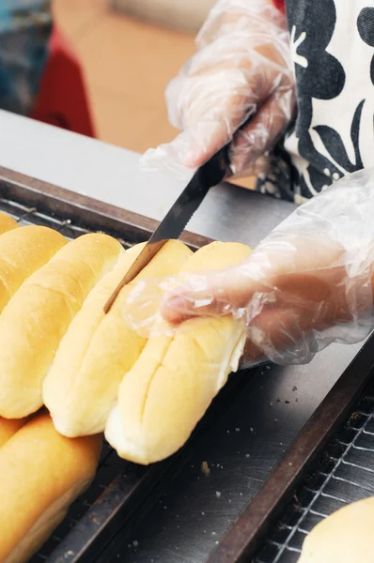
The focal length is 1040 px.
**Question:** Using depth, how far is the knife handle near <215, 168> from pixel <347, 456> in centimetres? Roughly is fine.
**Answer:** About 26 centimeters.

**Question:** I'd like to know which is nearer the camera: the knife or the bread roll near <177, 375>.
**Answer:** The bread roll.

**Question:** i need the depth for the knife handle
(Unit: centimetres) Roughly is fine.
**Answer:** About 81 centimeters.

